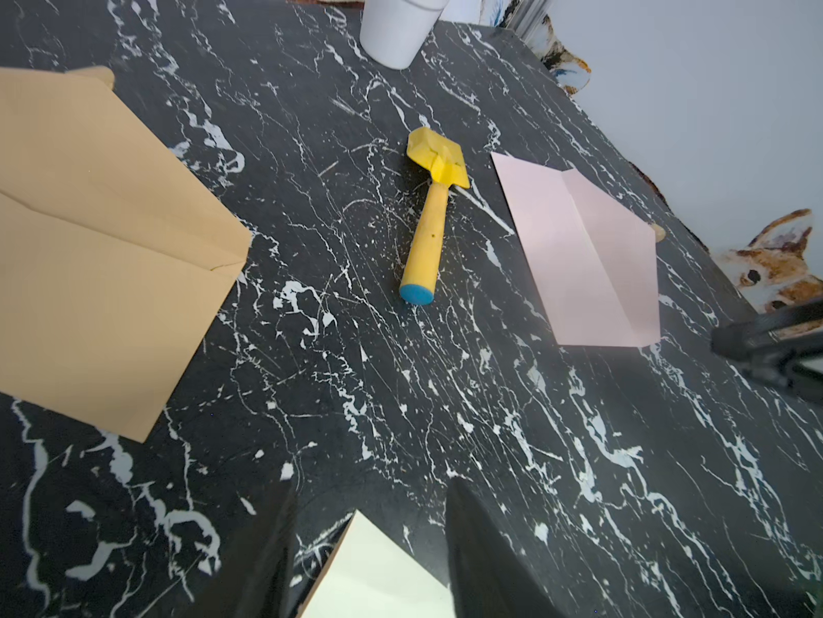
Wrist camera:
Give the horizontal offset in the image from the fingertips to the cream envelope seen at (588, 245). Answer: right 23.5 centimetres
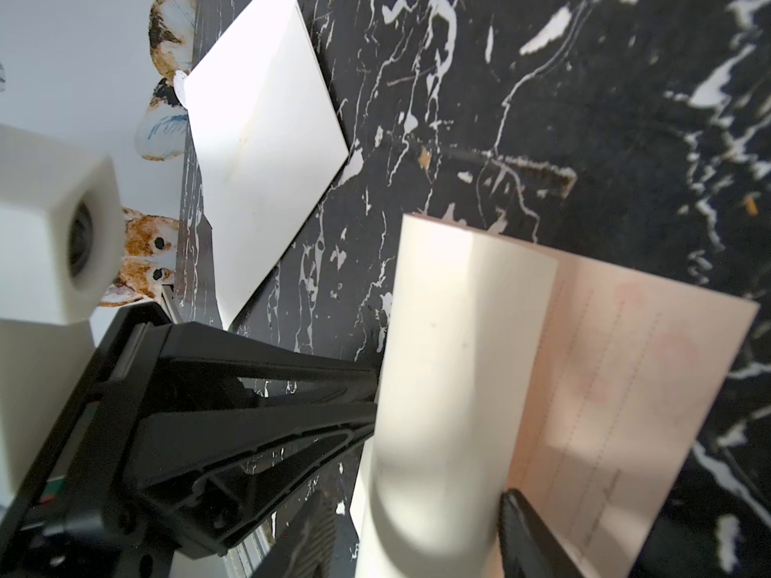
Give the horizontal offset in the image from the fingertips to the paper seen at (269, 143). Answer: left 10.2 centimetres
